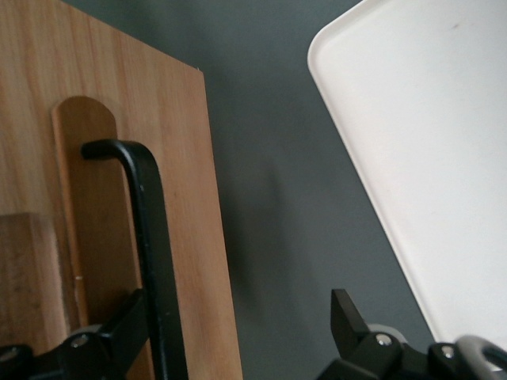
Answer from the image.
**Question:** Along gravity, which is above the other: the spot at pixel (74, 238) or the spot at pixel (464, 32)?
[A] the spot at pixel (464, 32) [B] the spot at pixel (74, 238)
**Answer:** B

